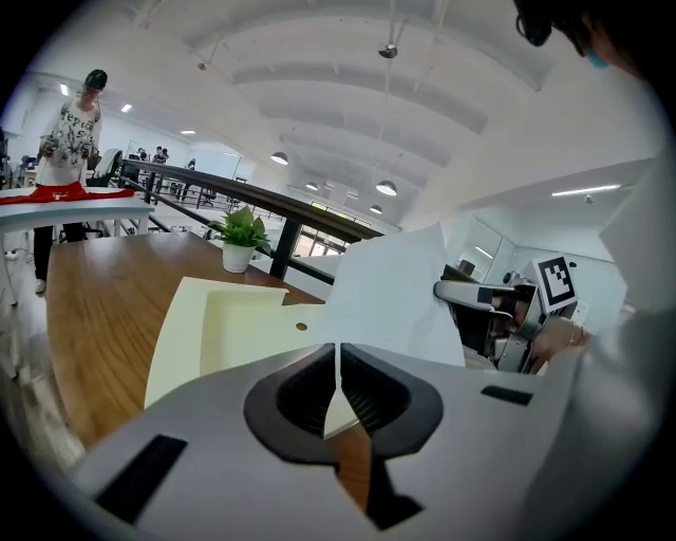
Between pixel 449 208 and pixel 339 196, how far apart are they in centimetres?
353.1

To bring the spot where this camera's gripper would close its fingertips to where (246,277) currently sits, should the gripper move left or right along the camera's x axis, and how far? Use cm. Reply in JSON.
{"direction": "left", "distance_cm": 30.0}

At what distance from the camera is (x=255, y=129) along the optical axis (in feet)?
10.497

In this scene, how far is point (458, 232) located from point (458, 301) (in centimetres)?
331.1

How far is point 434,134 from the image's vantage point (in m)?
2.235

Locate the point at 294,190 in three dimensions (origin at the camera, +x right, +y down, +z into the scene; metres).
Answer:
(-1.645, -2.984, 5.596)

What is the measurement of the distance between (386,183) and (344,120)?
68.17 inches

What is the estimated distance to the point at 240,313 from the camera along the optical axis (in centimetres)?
31.5

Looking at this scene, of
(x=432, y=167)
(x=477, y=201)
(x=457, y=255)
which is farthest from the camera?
(x=432, y=167)

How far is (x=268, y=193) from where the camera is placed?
554 millimetres

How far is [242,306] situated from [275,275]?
1.037ft

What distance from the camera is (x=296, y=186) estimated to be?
555.1 centimetres

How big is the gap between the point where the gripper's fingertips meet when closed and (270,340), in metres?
0.244

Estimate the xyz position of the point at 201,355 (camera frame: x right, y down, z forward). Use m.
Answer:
(-0.166, 0.106, 0.145)

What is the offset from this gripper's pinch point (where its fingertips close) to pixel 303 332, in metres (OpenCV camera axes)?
(-0.086, 0.092, 0.239)

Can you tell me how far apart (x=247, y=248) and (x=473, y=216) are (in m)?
3.601

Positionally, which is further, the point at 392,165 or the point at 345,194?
the point at 345,194

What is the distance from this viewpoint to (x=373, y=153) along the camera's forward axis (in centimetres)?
350.7

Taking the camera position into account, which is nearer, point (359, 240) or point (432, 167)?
point (359, 240)

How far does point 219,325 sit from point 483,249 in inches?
160.46

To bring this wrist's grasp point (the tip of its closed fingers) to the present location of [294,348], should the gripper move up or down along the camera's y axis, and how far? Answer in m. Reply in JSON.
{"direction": "down", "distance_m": 0.106}

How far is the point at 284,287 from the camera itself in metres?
0.520

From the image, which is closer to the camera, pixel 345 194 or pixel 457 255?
pixel 457 255

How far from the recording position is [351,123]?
2.803 m

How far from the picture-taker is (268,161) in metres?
4.198

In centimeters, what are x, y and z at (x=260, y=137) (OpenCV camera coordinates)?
(-217.9, -371.7, 349.5)

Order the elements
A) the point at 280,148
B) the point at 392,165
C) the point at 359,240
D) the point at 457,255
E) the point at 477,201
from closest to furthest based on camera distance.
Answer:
the point at 359,240 < the point at 477,201 < the point at 457,255 < the point at 392,165 < the point at 280,148
